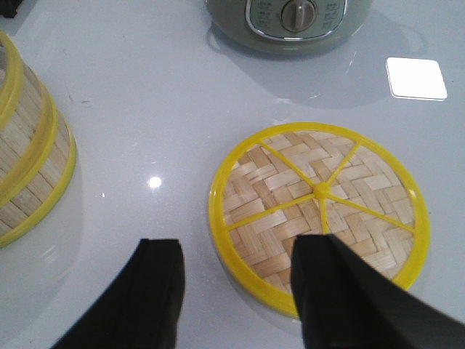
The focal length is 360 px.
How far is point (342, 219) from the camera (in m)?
0.339
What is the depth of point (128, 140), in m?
0.432
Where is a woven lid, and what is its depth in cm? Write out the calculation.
Pixel: (319, 210)
Endpoints: (212, 238), (418, 189)
Span in pixels = √((418 − 212)² + (238 − 189)²) = 212 px
Real span ≈ 22.1 cm
Distance = focal length × real span ÷ span in pixels = 360 × 22.1 ÷ 212 = 37.5 cm
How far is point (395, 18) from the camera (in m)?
0.565
